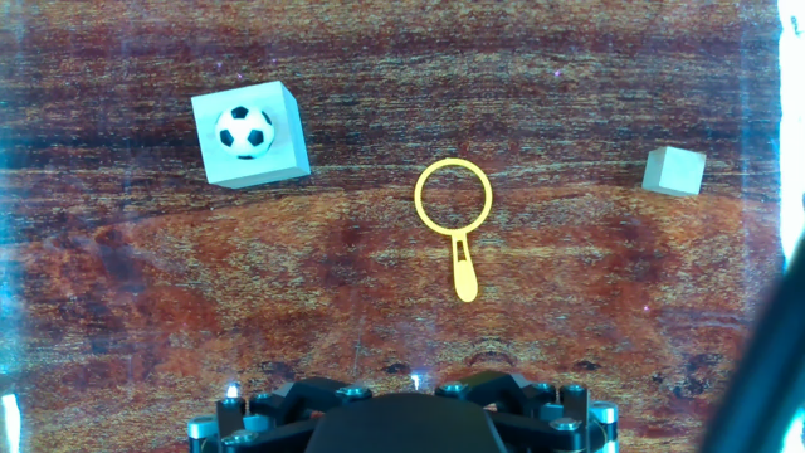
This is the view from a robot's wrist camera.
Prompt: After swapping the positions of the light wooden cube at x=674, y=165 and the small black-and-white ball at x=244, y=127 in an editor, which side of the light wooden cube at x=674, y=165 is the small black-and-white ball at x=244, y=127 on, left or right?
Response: Right.

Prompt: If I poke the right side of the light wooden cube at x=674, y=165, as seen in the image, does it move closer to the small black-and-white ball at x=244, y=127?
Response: Yes.

